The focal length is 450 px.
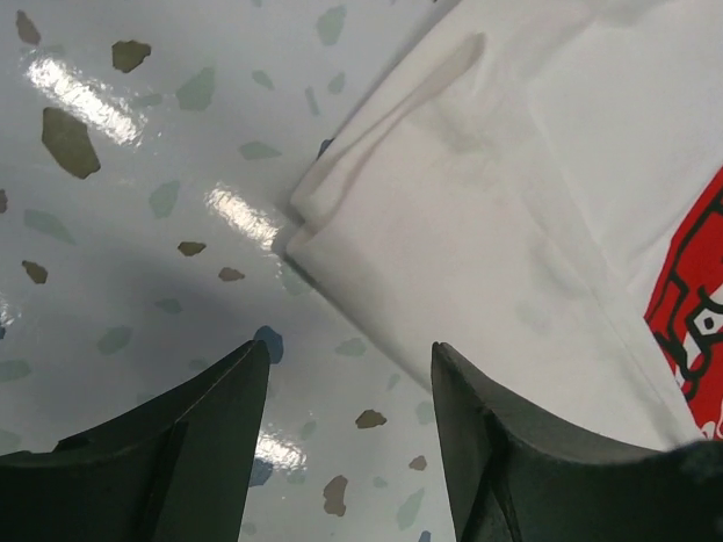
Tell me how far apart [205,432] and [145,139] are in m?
0.100

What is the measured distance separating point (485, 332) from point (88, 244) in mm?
172

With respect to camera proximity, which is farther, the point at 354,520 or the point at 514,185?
the point at 514,185

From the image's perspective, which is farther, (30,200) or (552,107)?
(552,107)

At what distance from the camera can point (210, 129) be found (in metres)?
0.155

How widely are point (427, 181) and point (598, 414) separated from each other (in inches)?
7.49

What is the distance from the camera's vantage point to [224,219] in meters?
0.161

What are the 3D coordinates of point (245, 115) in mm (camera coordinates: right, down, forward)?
(-41, -55, 160)

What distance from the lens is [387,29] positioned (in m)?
0.181

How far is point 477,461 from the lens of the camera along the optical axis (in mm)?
87

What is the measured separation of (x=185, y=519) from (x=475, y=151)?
0.182 m

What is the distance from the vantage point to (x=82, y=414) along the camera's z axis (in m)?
0.147

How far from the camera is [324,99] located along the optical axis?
17.3 centimetres

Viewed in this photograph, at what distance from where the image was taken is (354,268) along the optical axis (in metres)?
0.186

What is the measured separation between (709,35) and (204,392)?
36.5 cm

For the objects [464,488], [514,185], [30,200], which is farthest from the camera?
[514,185]

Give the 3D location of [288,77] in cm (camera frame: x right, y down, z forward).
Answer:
(-2.7, -7.0, 16.5)

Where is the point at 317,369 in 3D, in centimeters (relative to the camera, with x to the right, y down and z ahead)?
(-1.8, 4.0, 18.3)

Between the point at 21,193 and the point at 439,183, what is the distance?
0.151 meters

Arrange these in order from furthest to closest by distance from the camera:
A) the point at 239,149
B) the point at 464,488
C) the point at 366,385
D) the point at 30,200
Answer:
the point at 366,385, the point at 239,149, the point at 30,200, the point at 464,488

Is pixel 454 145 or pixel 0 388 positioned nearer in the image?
pixel 0 388

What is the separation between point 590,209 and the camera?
24.9 cm

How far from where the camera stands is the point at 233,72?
157 millimetres
